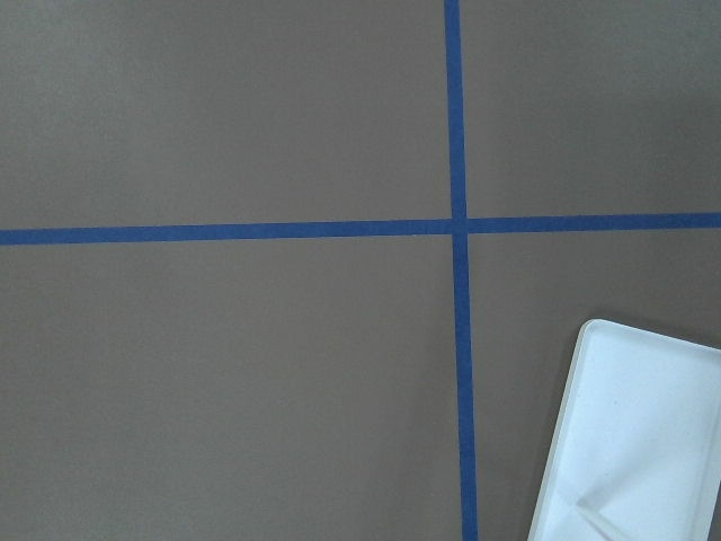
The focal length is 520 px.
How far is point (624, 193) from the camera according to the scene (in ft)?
1.12

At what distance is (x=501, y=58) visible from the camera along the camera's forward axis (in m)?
0.34

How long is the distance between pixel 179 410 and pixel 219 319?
63 mm

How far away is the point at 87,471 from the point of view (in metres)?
0.33

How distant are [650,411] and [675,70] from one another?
0.22 metres

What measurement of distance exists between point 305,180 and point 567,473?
0.819 feet

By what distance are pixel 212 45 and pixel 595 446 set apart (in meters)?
0.36

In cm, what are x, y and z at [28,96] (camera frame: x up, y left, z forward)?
(11.7, 21.9, 34.4)

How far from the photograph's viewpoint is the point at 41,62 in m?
0.34

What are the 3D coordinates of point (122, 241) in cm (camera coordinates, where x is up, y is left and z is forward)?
(2.1, 15.5, 34.0)

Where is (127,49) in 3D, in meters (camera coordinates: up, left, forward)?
(0.148, 0.154, 0.346)

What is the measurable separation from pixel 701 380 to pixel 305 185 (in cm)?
28.2

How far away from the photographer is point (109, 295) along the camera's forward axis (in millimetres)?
339

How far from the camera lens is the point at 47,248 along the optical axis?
340mm

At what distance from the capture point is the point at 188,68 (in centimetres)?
34.5

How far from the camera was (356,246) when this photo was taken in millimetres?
340

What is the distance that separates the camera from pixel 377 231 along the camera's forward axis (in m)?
0.34

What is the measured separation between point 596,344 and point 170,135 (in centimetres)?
30.6
